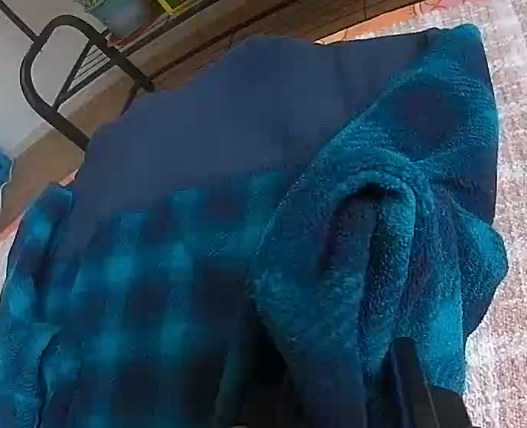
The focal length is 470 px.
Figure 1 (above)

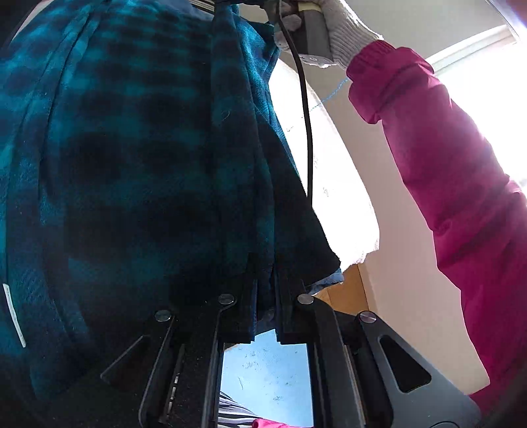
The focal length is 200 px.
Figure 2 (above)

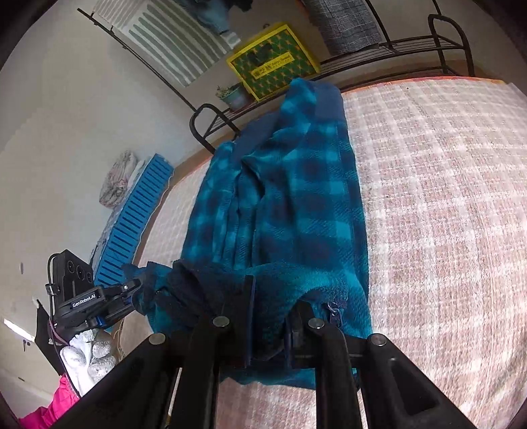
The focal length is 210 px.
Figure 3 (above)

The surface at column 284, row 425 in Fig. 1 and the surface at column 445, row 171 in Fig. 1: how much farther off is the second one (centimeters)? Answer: about 7.9 centimeters
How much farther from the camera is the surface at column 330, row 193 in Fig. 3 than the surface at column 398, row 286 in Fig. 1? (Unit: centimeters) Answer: 8.4 centimeters
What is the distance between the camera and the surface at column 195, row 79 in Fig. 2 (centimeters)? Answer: about 17.3 centimeters
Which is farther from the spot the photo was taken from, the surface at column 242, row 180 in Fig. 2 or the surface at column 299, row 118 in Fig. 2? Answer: the surface at column 299, row 118 in Fig. 2
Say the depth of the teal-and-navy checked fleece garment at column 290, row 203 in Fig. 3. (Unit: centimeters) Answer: about 22.0 centimeters
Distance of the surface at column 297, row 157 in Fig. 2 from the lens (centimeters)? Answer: about 33.2 centimeters
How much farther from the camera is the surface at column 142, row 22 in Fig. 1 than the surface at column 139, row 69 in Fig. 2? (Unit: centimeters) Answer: 77.7 centimeters
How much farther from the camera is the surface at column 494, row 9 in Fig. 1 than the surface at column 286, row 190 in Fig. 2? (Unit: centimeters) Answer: 11.6 centimeters
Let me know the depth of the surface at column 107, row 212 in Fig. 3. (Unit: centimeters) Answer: about 216.6 centimeters
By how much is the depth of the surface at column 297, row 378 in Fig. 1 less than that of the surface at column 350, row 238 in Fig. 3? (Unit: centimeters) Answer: 6.5 centimeters
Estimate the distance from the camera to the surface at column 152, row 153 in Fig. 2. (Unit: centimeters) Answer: about 12.1 centimeters
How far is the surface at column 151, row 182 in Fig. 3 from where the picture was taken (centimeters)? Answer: about 185.2 centimeters
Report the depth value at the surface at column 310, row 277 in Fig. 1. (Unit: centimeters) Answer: about 11.5 centimeters
